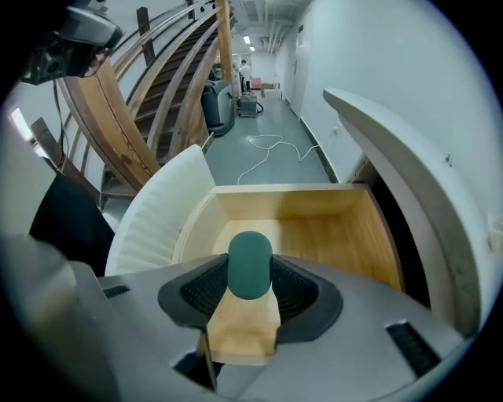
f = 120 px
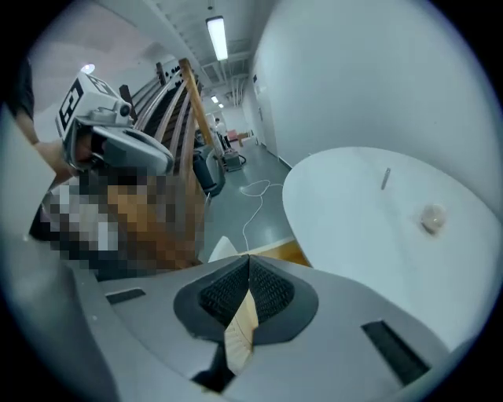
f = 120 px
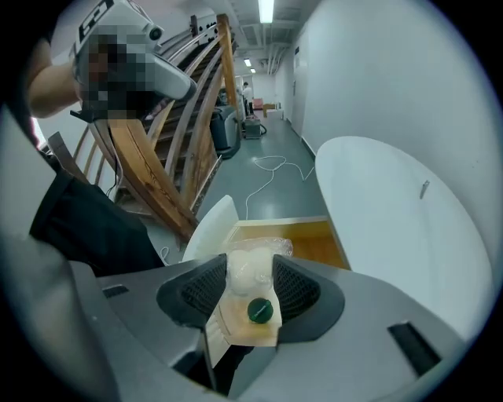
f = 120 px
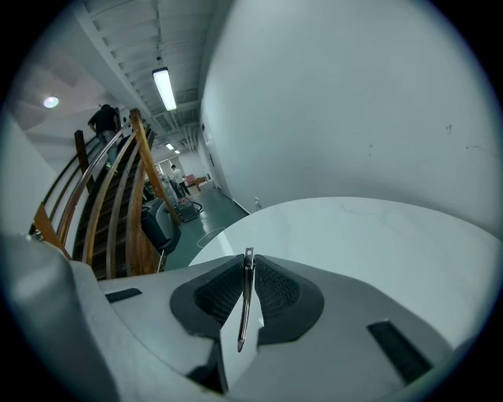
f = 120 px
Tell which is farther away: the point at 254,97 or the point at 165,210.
point at 165,210
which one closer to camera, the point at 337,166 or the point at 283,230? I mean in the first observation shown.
point at 283,230
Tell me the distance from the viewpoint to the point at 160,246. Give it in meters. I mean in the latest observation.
1.349
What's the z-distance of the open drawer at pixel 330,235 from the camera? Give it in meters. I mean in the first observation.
0.231
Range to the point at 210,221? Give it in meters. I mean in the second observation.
1.401
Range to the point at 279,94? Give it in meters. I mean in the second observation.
1.327
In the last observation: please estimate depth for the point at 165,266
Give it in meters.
1.197
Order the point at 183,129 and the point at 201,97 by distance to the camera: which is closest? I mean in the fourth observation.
point at 201,97
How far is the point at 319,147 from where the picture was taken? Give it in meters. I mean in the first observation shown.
1.264
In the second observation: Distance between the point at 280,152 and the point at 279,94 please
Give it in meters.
1.077
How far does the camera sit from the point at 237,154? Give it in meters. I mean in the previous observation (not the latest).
1.855
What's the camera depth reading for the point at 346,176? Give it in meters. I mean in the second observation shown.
0.224
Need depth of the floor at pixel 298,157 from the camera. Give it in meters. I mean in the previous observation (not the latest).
1.687
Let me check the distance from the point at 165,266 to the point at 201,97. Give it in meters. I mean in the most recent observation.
2.885
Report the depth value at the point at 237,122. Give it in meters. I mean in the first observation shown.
1.870
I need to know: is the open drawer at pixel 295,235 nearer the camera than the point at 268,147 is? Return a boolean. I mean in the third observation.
true
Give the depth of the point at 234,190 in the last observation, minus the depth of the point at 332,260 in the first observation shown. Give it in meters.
1.943
